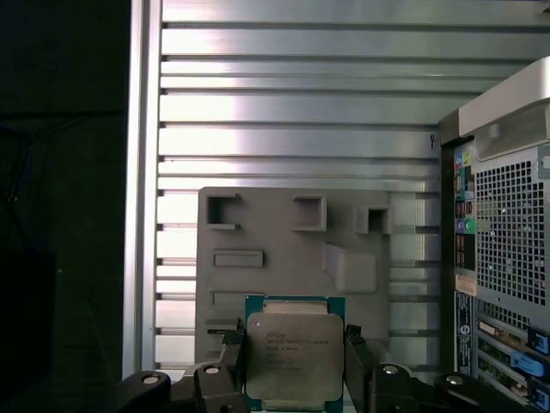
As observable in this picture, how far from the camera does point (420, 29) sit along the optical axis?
40.1cm

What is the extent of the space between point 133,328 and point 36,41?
4.417ft

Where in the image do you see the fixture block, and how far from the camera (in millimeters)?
(284, 237), 388 millimeters

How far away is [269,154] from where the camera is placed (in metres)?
0.40

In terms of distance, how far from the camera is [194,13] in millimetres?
404

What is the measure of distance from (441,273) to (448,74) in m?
0.23

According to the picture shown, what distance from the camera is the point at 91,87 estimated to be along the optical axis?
1242 mm

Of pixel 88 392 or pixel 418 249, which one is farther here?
pixel 88 392

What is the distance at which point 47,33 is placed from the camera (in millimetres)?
1246

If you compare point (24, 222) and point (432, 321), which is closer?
point (432, 321)

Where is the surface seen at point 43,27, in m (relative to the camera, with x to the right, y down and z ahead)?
(-0.850, -0.676, 1.247)

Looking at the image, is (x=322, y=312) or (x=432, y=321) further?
(x=432, y=321)

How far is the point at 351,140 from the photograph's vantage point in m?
0.40

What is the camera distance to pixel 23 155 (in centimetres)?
116.0

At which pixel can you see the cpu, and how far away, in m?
(294, 364), 0.148 m

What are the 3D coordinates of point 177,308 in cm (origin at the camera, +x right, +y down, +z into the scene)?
(-11.1, 11.3, 39.3)

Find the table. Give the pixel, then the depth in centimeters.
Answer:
(301, 95), 40.0 centimeters

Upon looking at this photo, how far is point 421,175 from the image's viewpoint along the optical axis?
1.302 feet

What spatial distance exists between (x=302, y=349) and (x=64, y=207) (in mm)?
1347

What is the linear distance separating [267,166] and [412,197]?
0.564ft
